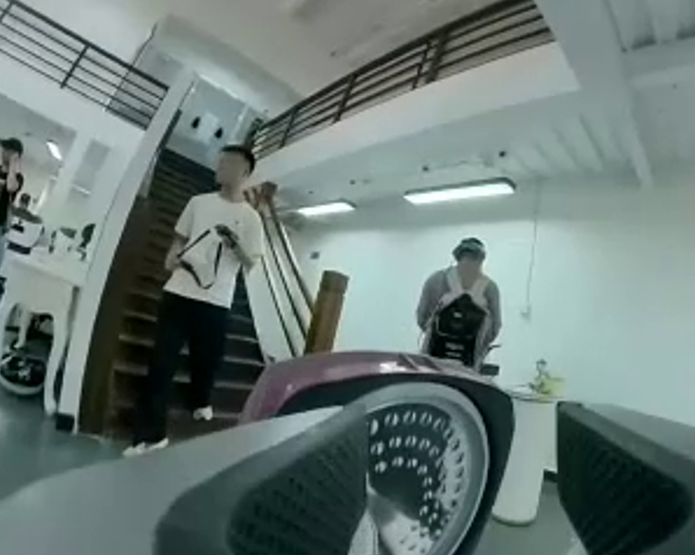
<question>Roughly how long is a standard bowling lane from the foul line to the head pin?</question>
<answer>About 18 metres (60 feet)</answer>
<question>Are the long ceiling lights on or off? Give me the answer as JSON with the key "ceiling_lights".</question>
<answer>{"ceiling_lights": "on"}</answer>
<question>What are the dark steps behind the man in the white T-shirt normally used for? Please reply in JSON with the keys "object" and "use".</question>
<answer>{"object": "staircase", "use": "walking up or down between floors"}</answer>
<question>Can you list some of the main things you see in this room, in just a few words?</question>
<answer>People, staircase, railings, ceiling lights, backpack, white table</answer>
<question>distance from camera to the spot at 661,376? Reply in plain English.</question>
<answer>It's roughly 1.72 metres from the lens.</answer>
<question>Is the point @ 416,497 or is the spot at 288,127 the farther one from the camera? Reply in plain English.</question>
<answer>Probably the spot at 288,127.</answer>
